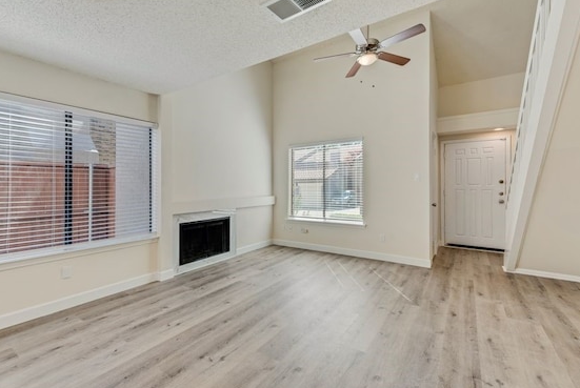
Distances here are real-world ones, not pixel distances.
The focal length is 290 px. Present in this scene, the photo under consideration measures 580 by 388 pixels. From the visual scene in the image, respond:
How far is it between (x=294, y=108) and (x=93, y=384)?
5.01 m

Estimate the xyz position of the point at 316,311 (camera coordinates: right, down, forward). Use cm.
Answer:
(25, 117, 288)

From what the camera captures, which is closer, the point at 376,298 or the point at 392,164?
the point at 376,298

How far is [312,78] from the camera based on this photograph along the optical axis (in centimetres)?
539

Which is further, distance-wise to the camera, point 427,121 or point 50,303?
point 427,121

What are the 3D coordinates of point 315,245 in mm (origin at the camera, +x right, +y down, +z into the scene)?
(458, 965, 5425)

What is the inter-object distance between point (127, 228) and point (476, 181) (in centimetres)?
607

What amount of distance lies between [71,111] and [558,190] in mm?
5028

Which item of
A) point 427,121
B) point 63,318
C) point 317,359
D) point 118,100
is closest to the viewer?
point 317,359

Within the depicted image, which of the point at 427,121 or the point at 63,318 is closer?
the point at 63,318

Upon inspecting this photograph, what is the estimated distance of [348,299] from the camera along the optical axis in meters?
3.20

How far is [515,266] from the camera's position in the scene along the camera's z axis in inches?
163

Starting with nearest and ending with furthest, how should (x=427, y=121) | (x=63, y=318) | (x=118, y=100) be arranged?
(x=63, y=318)
(x=118, y=100)
(x=427, y=121)

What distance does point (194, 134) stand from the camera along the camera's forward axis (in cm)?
414

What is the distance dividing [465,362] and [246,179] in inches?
157

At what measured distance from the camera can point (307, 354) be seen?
2141 millimetres

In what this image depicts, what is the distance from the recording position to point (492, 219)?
18.3ft

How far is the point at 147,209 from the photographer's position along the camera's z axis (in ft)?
11.7

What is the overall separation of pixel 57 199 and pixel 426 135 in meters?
4.73

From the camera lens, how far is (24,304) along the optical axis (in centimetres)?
251

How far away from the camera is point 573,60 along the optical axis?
216 centimetres

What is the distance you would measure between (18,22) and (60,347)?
7.92 ft

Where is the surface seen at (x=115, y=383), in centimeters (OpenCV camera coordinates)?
(-111, 120, 177)
